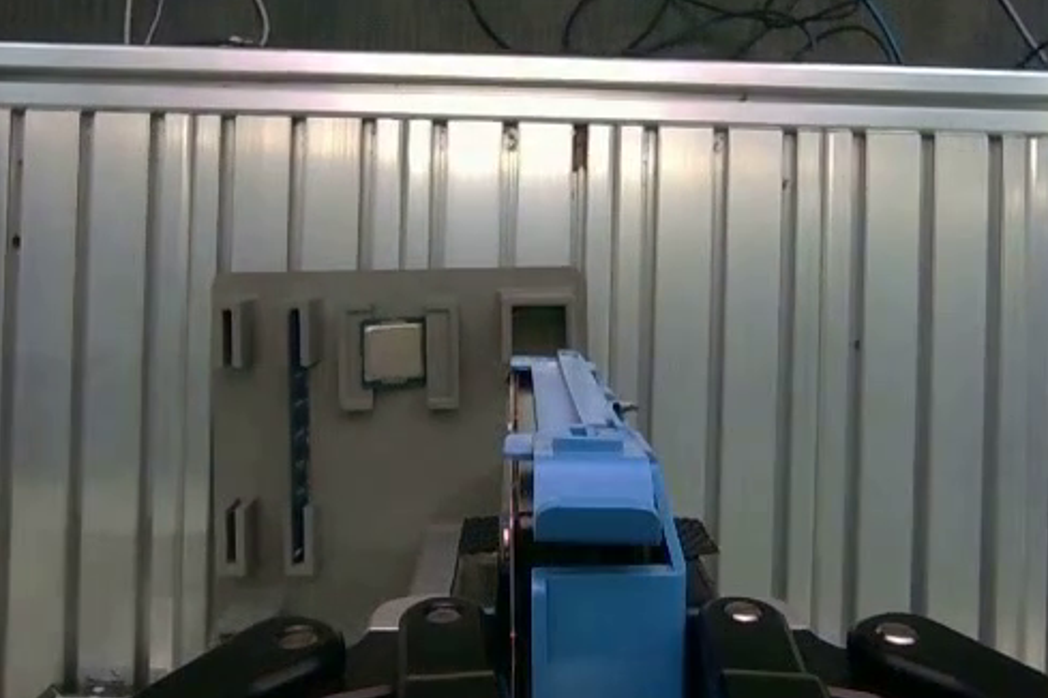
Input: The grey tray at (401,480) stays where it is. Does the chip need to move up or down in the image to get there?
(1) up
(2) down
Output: 2
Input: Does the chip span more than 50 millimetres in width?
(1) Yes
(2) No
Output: 2
